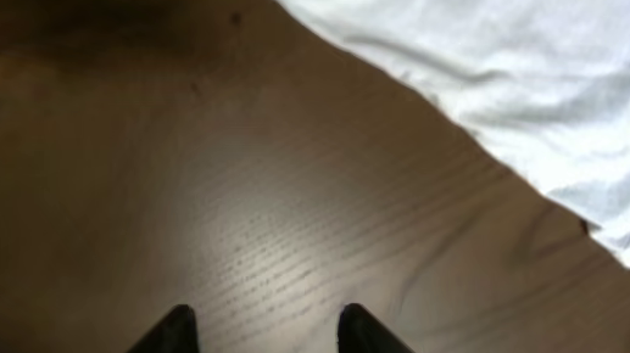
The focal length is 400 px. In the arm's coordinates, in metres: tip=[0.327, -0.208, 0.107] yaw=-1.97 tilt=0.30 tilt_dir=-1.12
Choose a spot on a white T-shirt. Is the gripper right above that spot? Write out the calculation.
White T-shirt: pixel (518, 41)
Where the gripper would land: (222, 199)
Error right in the picture ≈ 0.161 m
Error up in the picture ≈ 0.082 m
Picture right, in the arm's axes = (cos(yaw), sin(yaw)) = (cos(-1.97), sin(-1.97)) = (-0.389, -0.921)
Picture up, in the arm's axes = (-sin(yaw), cos(yaw)) = (0.921, -0.389)
Move = error right × picture right + error up × picture up = 0.161 × (-0.389, -0.921) + 0.082 × (0.921, -0.389) = (0.013, -0.180) m
New position = tip + move = (0.327, -0.208) + (0.013, -0.180) = (0.340, -0.388) m
Distance to move = √(0.013² + (-0.180)²) = 0.180 m
Lined up (within 0.02 m)? 0.180 ≥ 0.02, so no
